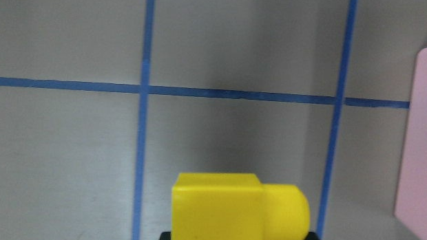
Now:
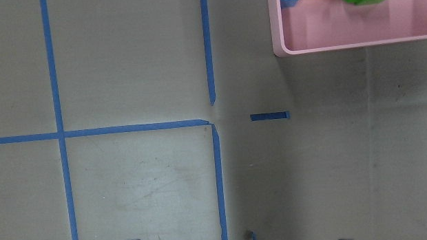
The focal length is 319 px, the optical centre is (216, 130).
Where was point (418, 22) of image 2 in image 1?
out of view
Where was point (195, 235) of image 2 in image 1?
out of view
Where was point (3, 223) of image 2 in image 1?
out of view
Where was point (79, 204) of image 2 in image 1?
out of view
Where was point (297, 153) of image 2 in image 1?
out of view
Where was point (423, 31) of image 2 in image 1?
out of view
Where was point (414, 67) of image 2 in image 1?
out of view
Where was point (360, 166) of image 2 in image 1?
out of view
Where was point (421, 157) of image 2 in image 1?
out of view
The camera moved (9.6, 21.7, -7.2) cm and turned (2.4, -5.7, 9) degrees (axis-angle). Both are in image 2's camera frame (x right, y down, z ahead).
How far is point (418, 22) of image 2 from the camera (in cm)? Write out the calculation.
Match in image 1: out of view, so can't triangulate
Depth by eye ≈ 47.8 cm
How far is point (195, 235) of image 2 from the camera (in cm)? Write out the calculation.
Match in image 1: out of view, so can't triangulate
Depth by eye ≈ 51.5 cm
